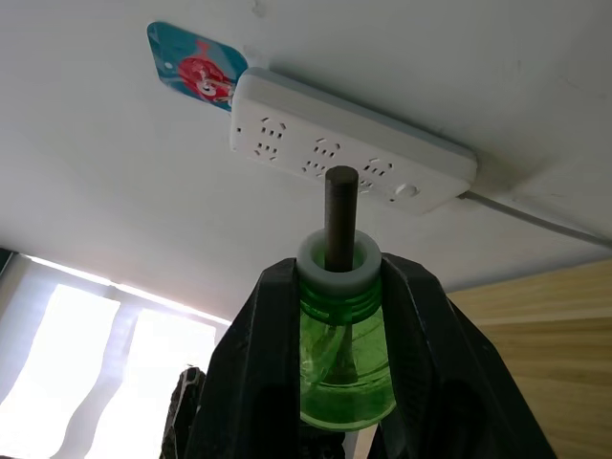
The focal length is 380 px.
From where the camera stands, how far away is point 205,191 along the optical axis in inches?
18.86

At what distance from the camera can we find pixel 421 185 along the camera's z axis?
0.942 ft

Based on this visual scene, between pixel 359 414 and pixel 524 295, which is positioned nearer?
pixel 359 414

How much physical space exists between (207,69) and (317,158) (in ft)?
0.34

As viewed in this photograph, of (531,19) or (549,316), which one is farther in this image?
(549,316)

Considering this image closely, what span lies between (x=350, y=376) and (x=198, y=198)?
0.44 metres

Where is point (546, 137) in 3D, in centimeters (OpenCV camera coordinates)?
(15.8, -6.0, 24.6)

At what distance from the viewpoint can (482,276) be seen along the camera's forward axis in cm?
50.1

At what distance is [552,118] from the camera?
23.0cm

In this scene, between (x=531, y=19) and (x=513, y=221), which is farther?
(x=513, y=221)

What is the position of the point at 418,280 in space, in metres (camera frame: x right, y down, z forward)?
(0.023, 0.011, 0.079)

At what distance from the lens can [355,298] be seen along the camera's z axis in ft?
0.30

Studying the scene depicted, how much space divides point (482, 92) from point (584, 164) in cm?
9.9

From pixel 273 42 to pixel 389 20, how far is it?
0.255ft

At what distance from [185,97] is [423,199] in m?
0.21

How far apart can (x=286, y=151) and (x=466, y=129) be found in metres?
0.13

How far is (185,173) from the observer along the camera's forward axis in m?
0.45

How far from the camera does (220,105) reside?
0.31 m

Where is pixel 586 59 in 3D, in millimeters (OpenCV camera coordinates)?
(143, -86, 190)

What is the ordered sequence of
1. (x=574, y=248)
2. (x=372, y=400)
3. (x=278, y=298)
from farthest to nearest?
(x=574, y=248) → (x=372, y=400) → (x=278, y=298)

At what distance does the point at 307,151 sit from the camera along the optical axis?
0.28 meters

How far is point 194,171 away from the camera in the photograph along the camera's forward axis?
17.13 inches

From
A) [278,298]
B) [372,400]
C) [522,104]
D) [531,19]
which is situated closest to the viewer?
[278,298]
